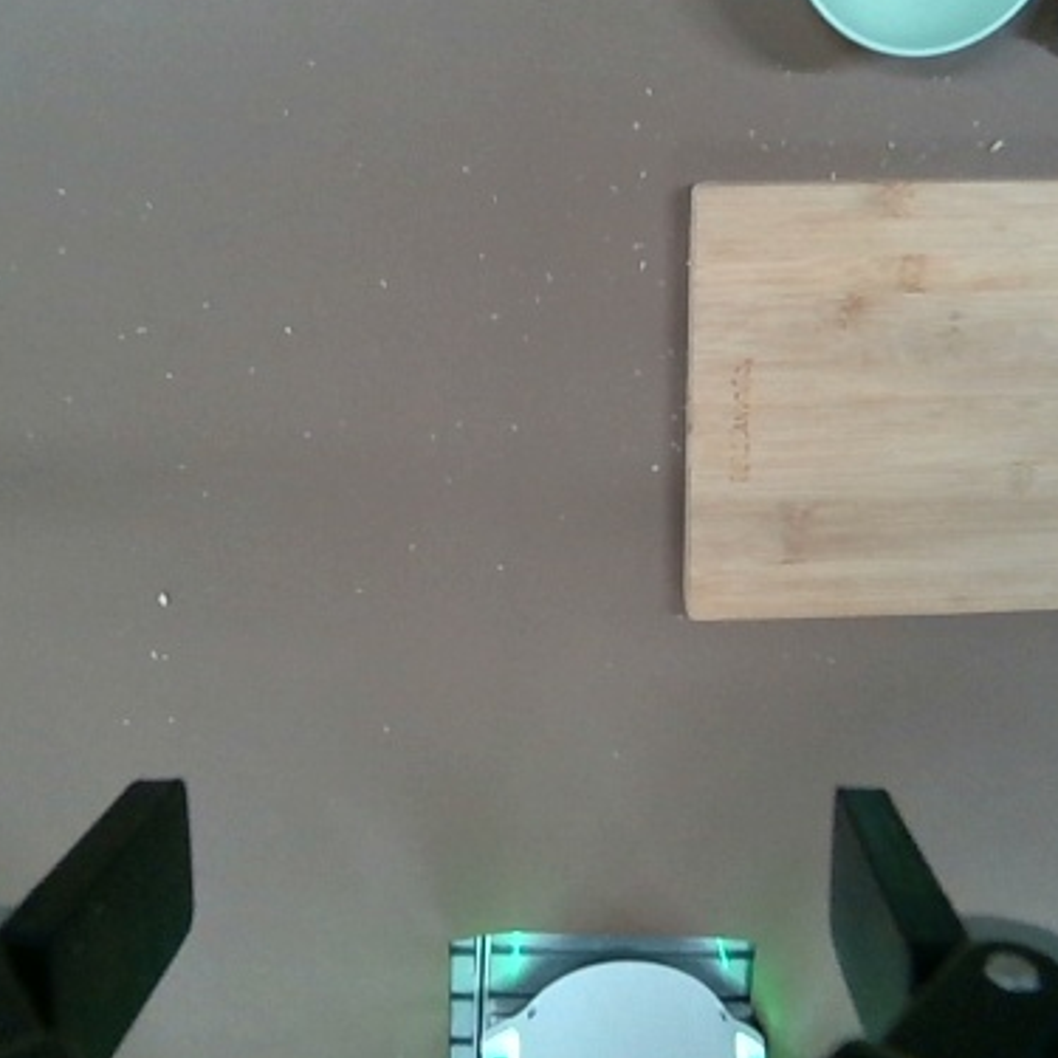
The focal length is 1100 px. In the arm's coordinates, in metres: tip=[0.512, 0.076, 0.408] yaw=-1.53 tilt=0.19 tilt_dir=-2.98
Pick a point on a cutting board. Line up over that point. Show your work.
Cutting board: pixel (909, 348)
Where the gripper would land: (543, 290)
Offset right in the picture ≈ 0.185 m
Offset up in the picture ≈ -0.031 m
Picture right, in the arm's axes = (cos(yaw), sin(yaw)) = (cos(-1.53), sin(-1.53)) = (0.041, -0.999)
Picture up, in the arm's axes = (-sin(yaw), cos(yaw)) = (0.999, 0.041)
Move = offset right × picture right + offset up × picture up = 0.185 × (0.041, -0.999) + (-0.031) × (0.999, 0.041) = (-0.023, -0.186) m
New position = tip + move = (0.512, 0.076) + (-0.023, -0.186) = (0.489, -0.110) m
Distance to move = √((-0.023)² + (-0.186)²) = 0.187 m
Lined up before moving (within 0.02 m)? 0.187 ≥ 0.02, so no
